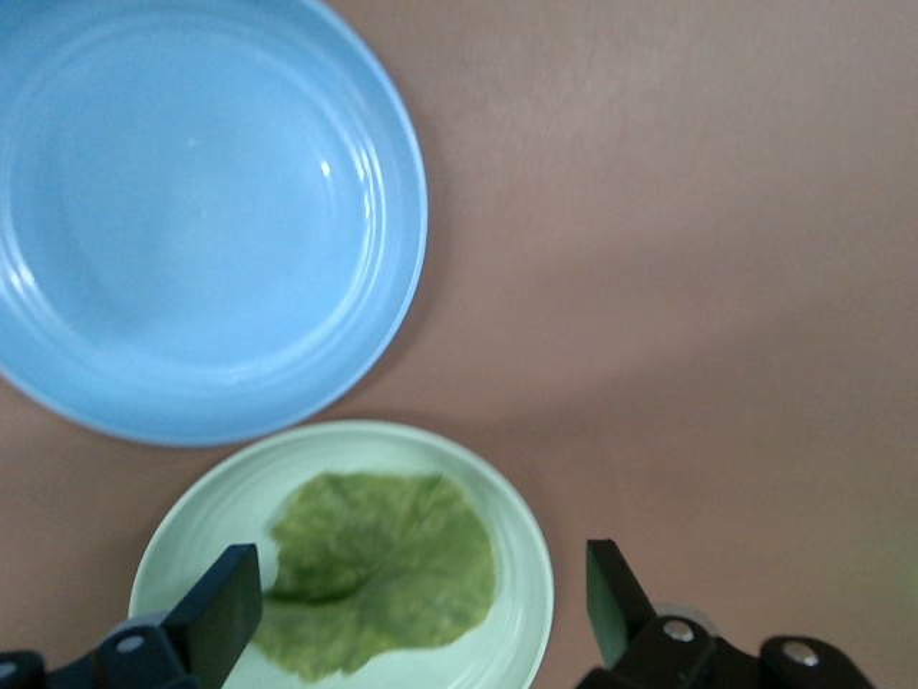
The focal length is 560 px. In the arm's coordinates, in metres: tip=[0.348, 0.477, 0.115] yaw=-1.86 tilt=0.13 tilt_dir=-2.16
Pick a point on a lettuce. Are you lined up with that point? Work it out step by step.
Lettuce: pixel (377, 573)
Going straight down, the gripper lands at: (411, 442)
Offset right in the picture: about -0.018 m
Offset up in the picture: about -0.072 m
Picture right, in the arm's axes = (cos(yaw), sin(yaw)) = (cos(-1.86), sin(-1.86)) = (-0.285, -0.958)
Picture up, in the arm's axes = (-sin(yaw), cos(yaw)) = (0.958, -0.285)
Move = offset right * picture right + offset up * picture up = -0.018 * (-0.285, -0.958) + (-0.072) * (0.958, -0.285) = (-0.064, 0.038) m
New position = tip + move = (0.348, 0.477) + (-0.064, 0.038) = (0.284, 0.515) m
Distance to move = sqrt((-0.064)^2 + 0.038^2) = 0.074 m
Lined up (within 0.02 m)? 0.074 >= 0.02, so no
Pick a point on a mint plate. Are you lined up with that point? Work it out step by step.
Mint plate: pixel (525, 551)
Going straight down, the gripper lands at: (411, 442)
Offset right in the picture: about 0.055 m
Offset up in the picture: about -0.060 m
Picture right, in the arm's axes = (cos(yaw), sin(yaw)) = (cos(-1.86), sin(-1.86)) = (-0.285, -0.958)
Picture up, in the arm's axes = (-sin(yaw), cos(yaw)) = (0.958, -0.285)
Move = offset right * picture right + offset up * picture up = 0.055 * (-0.285, -0.958) + (-0.060) * (0.958, -0.285) = (-0.073, -0.036) m
New position = tip + move = (0.348, 0.477) + (-0.073, -0.036) = (0.275, 0.441) m
Distance to move = sqrt((-0.073)^2 + (-0.036)^2) = 0.081 m
Lined up (within 0.02 m)? 0.081 >= 0.02, so no
